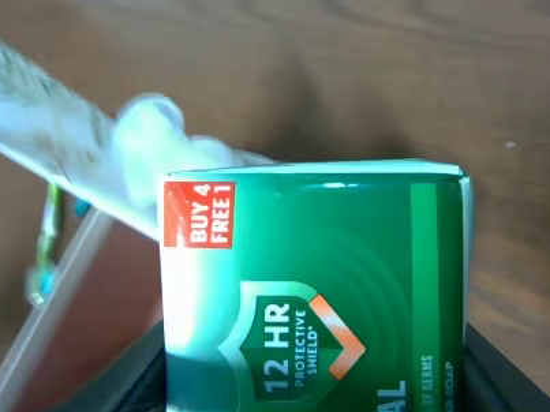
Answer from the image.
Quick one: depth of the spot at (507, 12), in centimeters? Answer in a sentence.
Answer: From the lens, the spot at (507, 12) is about 32.5 cm away.
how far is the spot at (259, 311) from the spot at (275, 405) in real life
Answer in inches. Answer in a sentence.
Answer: From the spot at (275, 405) to the spot at (259, 311) it is 0.6 in.
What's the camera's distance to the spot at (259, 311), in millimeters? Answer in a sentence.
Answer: Seen from the camera, the spot at (259, 311) lies at a depth of 72 mm.
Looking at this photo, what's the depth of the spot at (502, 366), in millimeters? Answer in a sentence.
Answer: The estimated depth of the spot at (502, 366) from the camera is 67 mm.
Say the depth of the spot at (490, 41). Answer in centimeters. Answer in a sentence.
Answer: The z-distance from the camera to the spot at (490, 41) is 32.2 cm.
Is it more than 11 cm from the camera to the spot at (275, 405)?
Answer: No.
